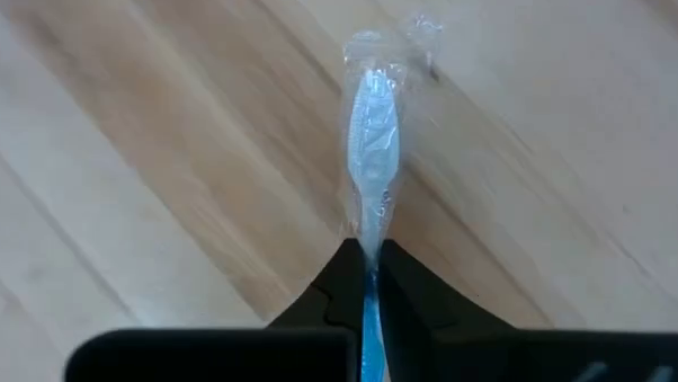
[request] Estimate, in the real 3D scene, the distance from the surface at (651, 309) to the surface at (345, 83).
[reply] 11.6 cm
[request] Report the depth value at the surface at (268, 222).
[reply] 13.0 cm
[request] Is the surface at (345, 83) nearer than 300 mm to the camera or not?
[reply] yes
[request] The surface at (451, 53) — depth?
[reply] 11.2 cm
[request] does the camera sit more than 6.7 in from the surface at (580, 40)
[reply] no
